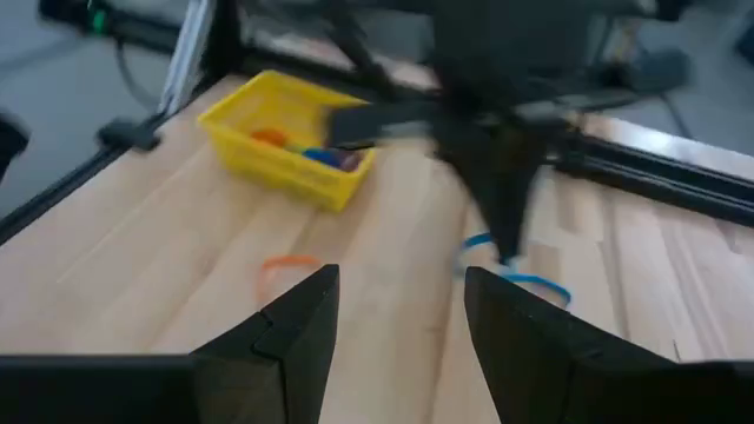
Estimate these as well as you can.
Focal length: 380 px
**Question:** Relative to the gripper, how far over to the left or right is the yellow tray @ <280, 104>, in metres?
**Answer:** left by 0.114 m

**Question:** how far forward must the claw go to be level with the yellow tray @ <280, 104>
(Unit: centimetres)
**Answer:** approximately 33.9 cm

